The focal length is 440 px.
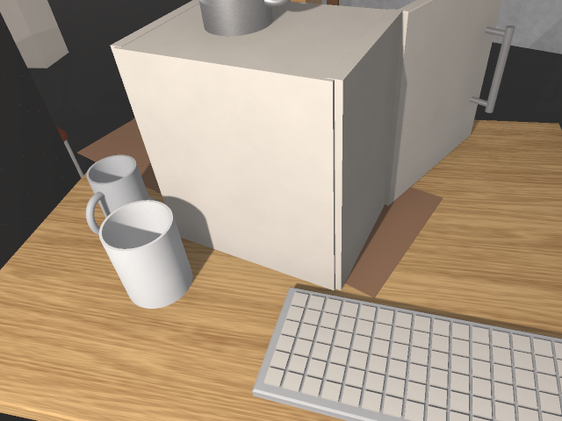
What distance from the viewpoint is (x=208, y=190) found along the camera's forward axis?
516mm

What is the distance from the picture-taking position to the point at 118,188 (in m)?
0.574

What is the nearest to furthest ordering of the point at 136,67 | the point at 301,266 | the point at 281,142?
the point at 281,142 → the point at 136,67 → the point at 301,266

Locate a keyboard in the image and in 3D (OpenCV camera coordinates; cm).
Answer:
(416, 366), at (13.2, 15.1, 43.0)

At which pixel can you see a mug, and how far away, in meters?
(151, 263), 0.481 meters

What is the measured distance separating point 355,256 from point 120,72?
33.6 centimetres

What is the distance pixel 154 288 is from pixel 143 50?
0.839 feet

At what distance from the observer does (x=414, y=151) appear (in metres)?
0.605

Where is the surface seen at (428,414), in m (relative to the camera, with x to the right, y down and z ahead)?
(0.132, 0.182, 0.395)

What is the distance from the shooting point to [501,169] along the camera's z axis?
66.6 cm

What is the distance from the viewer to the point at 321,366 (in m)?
0.438

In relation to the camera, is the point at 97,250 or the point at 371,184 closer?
the point at 371,184

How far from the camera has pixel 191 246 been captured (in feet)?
1.969

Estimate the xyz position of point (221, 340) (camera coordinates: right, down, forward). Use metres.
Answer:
(-0.065, 0.143, 0.489)

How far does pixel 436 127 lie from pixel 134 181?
0.421 m

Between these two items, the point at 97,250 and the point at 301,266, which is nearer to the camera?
the point at 301,266

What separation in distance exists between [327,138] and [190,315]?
0.270 metres

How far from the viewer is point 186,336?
497mm

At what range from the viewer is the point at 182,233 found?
60.6 cm
